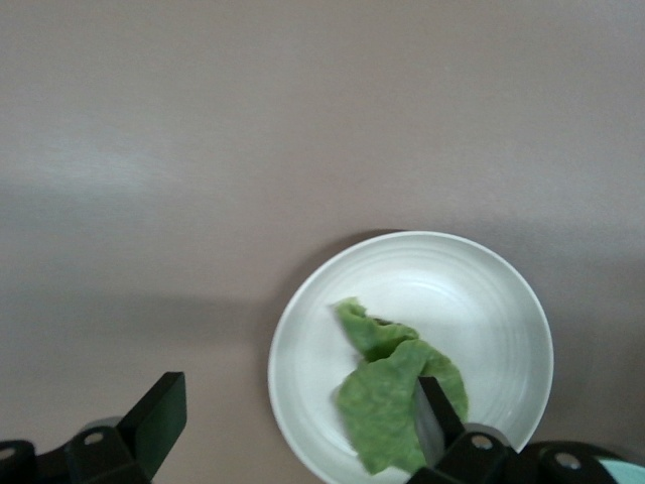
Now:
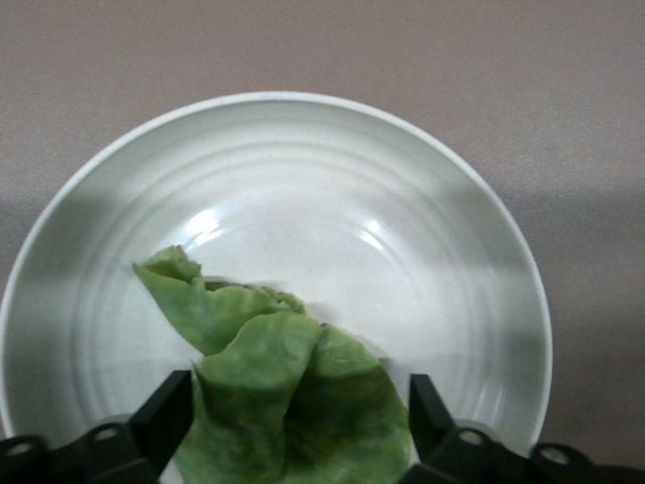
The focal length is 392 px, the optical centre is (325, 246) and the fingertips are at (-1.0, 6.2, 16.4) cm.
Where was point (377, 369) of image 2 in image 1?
[455, 370]
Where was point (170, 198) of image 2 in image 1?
[354, 272]
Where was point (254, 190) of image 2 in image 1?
[399, 270]
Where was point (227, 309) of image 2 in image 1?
[387, 335]
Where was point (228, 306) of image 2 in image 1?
[388, 333]
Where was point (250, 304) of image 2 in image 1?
[398, 333]
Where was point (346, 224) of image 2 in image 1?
[442, 289]
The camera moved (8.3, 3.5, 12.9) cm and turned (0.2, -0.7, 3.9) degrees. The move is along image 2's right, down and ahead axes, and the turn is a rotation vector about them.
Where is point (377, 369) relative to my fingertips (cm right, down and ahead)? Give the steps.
Match in image 1: (455, 370)
Lens distortion: small
With the camera's turn undone = (455, 370) rotated by (-0.2, 0.7, -3.9) degrees = (469, 363)
Parallax in x = 469 - 377 = 92 px
Pixels from centre = 469 - 325 = 144 px
Depth = (focal length * move right - pixels from centre * move ahead) / parallax = (392 * 8.3 - 144 * 12.9) / 92 = (3253.6 - 1857.6) / 92 = 1396 / 92 = 15.2 cm
Right of the camera = (x - centre x) * depth / focal length = (377 - 325) * 15.2 / 392 = 2.0 cm
Down from the camera = (y - centre y) * depth / focal length = (369 - 246) * 15.2 / 392 = 4.8 cm
From the fingertips = (right, down, depth) - fingertips = (2.0, 4.8, 15.2) - (-1.0, 6.2, 16.4) = (3.0, -1.4, -1.2) cm
Would closing now pinch that exact spot? maybe
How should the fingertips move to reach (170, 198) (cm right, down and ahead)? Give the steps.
Match in image 1: (354, 272)
Lens distortion: small
With the camera's turn undone = (354, 272) rotated by (-0.2, 0.7, -3.9) degrees = (361, 271)
Parallax in x = 361 - 170 = 191 px
Pixels from centre = 361 - 325 = 36 px
Depth = (focal length * move right - pixels from centre * move ahead) / parallax = (392 * 8.3 - 36 * 12.9) / 191 = (3253.6 - 464.4) / 191 = 2789.2 / 191 = 14.6 cm
Right of the camera = (x - centre x) * depth / focal length = (170 - 325) * 14.6 / 392 = -5.8 cm
Down from the camera = (y - centre y) * depth / focal length = (198 - 246) * 14.6 / 392 = -1.8 cm
From the fingertips = (right, down, depth) - fingertips = (-5.8, -1.8, 14.6) - (-1.0, 6.2, 16.4) = (-4.8, -8.0, -1.8) cm
Would closing now pinch that exact spot? no
